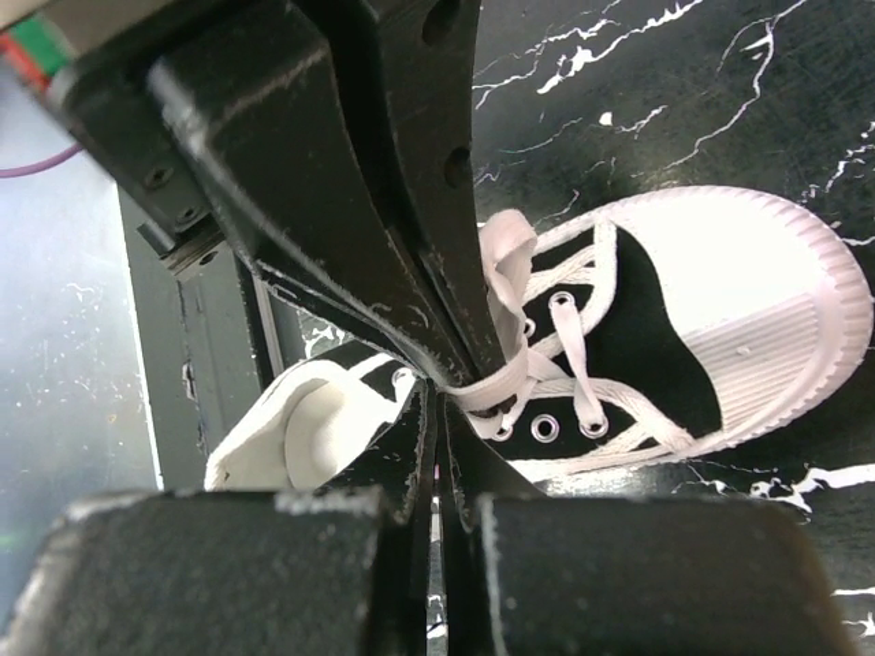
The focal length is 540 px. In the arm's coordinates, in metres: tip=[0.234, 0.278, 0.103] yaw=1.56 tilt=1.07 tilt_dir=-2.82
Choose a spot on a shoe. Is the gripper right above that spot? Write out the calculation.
Shoe: at (676, 321)
Going straight down, the gripper lands at: (553, 398)
Gap right in the picture ≈ 0.057 m
Gap up in the picture ≈ 0.024 m
Picture right, in the arm's axes = (cos(yaw), sin(yaw)) = (cos(1.56), sin(1.56)) = (0.011, 1.000)
Picture up, in the arm's axes = (-sin(yaw), cos(yaw)) = (-1.000, 0.011)
Move = gap right × picture right + gap up × picture up = 0.057 × (0.011, 1.000) + 0.024 × (-1.000, 0.011) = (-0.023, 0.057) m
Target = tip + move = (0.234, 0.278) + (-0.023, 0.057) = (0.211, 0.335) m
Length of the move = √((-0.023)² + 0.057²) = 0.061 m
Lined up (within 0.02 m)? 0.061 ≥ 0.02, so no
